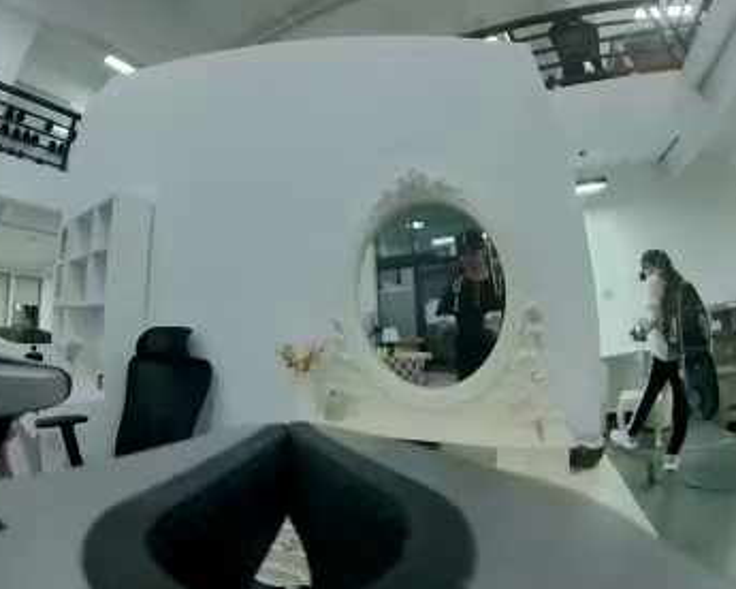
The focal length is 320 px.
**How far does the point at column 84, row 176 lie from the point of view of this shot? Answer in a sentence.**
The point at column 84, row 176 has a depth from the camera of 2.23m.

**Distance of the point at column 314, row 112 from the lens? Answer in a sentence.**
From the look of it, the point at column 314, row 112 is 1.23m from the camera.

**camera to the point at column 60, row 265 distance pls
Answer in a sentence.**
The camera is separated from the point at column 60, row 265 by 1.65m.

